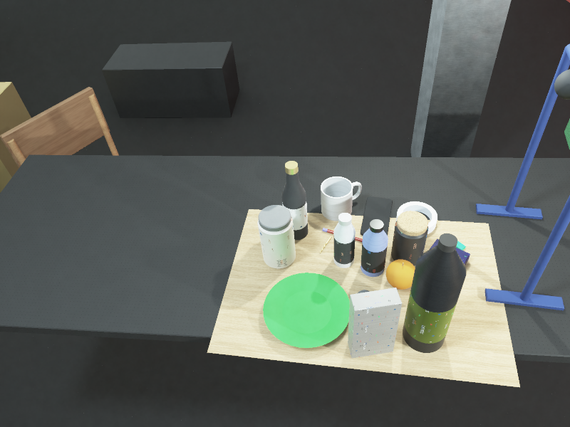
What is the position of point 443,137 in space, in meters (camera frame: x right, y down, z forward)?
(0.810, -0.388, 2.406)

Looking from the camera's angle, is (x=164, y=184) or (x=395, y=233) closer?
(x=395, y=233)

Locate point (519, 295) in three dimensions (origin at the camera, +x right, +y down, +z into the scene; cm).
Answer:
(52.5, 18.4, 105.4)

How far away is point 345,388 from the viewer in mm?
1890

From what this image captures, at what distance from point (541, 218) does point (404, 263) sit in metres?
0.427

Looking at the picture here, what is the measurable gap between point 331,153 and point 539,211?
5.875 ft

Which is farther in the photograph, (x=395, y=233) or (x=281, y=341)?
(x=395, y=233)

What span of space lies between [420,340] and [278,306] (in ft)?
1.049

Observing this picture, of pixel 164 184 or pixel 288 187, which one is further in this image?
pixel 164 184

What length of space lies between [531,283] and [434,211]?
312mm

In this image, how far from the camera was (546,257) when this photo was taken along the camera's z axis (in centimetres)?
93.5

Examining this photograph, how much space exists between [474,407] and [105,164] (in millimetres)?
1610

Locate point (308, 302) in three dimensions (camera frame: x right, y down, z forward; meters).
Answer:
(0.055, 0.206, 1.092)

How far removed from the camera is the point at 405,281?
3.480 feet

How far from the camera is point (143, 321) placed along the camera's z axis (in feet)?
3.586

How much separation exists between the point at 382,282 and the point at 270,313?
276 millimetres

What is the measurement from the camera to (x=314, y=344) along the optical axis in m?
1.002

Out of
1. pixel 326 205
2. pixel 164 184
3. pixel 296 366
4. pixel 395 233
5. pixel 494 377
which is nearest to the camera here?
pixel 494 377

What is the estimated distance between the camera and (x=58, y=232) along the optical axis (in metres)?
1.317

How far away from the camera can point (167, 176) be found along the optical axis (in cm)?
145.4

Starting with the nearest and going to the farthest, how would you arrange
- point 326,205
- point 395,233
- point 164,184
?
1. point 395,233
2. point 326,205
3. point 164,184

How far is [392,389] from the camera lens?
187.2cm

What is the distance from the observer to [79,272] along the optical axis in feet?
3.971
